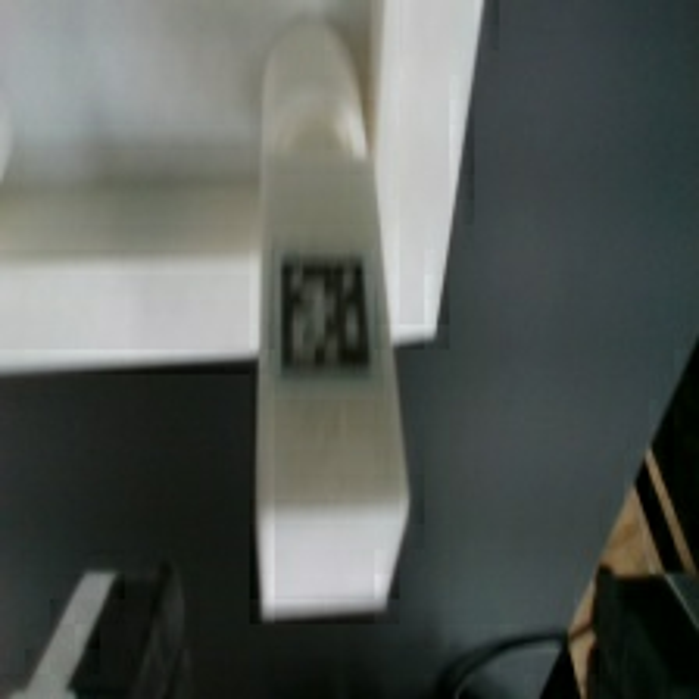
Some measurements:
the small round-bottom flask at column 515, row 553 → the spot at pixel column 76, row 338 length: small round-bottom flask not found
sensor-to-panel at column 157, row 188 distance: 17.5 cm
